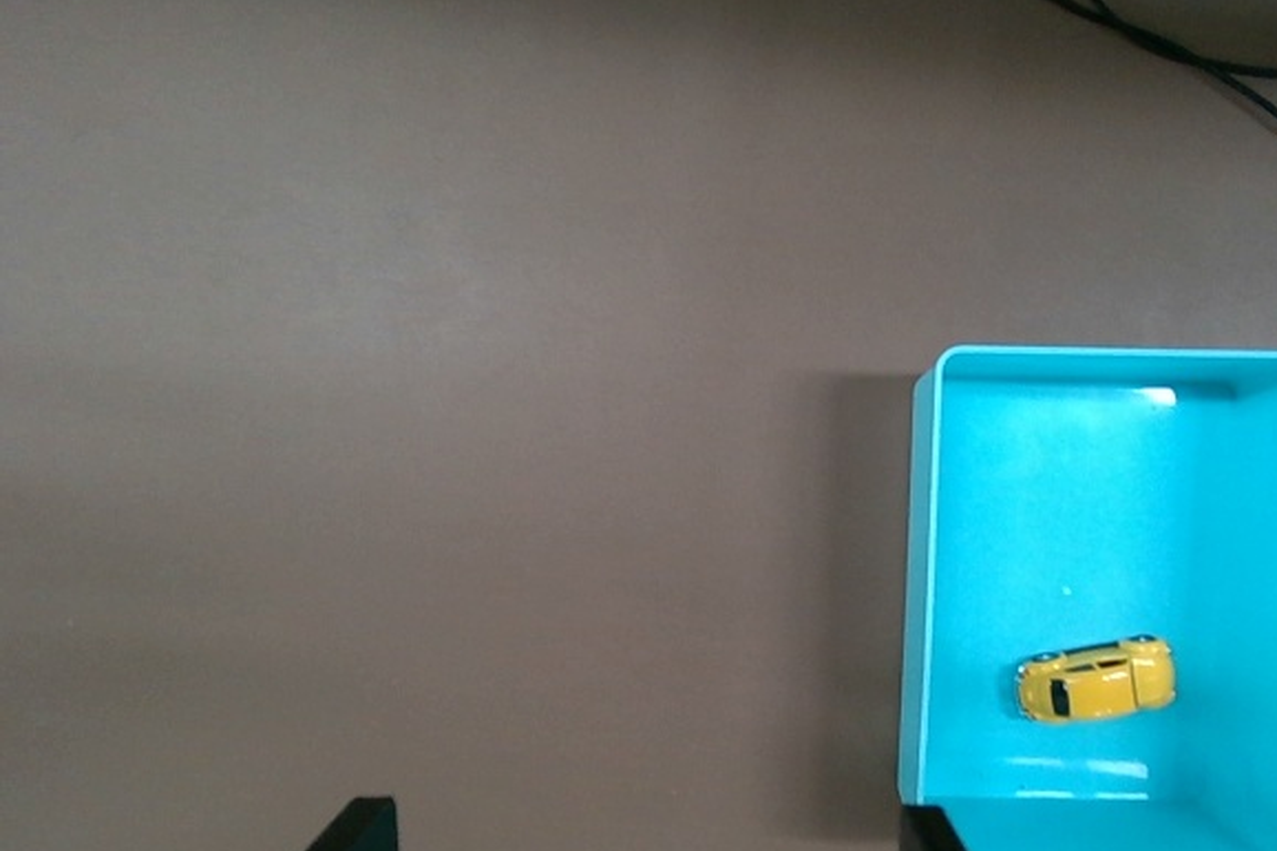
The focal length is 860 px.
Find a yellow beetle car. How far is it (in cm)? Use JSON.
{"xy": [1094, 681], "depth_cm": 56.7}
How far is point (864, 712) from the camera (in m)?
0.610
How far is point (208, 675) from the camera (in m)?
0.619
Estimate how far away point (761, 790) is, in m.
0.617
